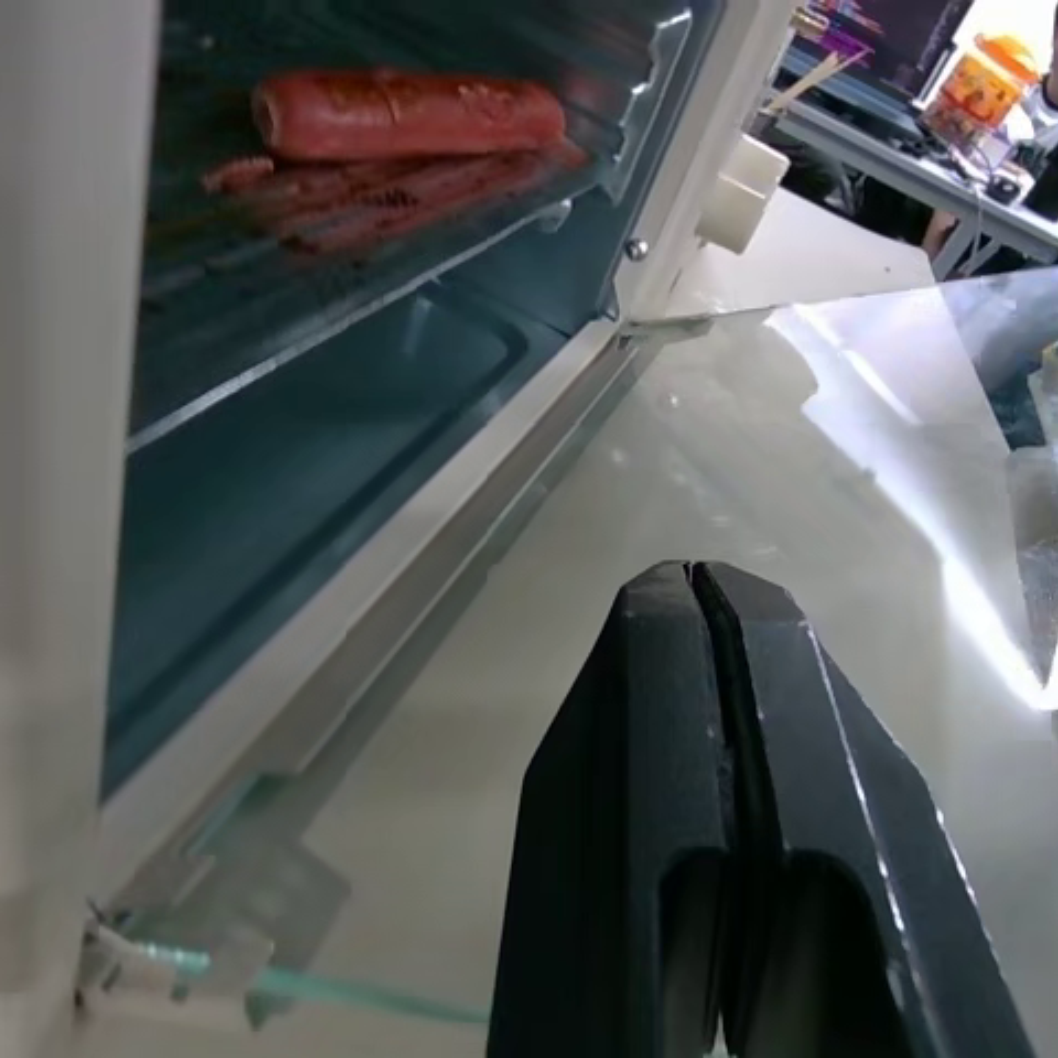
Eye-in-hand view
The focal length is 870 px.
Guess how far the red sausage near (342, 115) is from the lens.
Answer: 0.216m
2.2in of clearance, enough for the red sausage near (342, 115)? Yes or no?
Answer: yes
